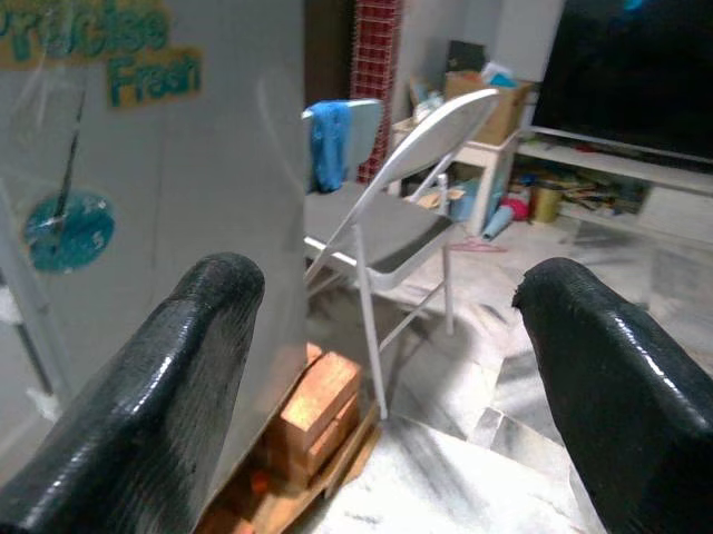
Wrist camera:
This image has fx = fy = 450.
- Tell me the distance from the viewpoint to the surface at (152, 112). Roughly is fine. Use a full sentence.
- The depth at the surface at (152, 112) is 0.40 m.
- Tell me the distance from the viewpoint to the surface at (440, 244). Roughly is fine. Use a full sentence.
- The depth at the surface at (440, 244) is 1.13 m.
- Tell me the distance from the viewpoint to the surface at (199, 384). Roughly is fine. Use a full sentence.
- The depth at the surface at (199, 384) is 0.07 m.
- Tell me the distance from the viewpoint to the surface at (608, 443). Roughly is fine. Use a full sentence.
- The depth at the surface at (608, 443) is 0.07 m.
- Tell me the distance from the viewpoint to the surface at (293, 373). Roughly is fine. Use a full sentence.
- The depth at the surface at (293, 373) is 0.88 m.
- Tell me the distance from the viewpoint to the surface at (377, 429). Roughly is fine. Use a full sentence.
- The depth at the surface at (377, 429) is 1.05 m.
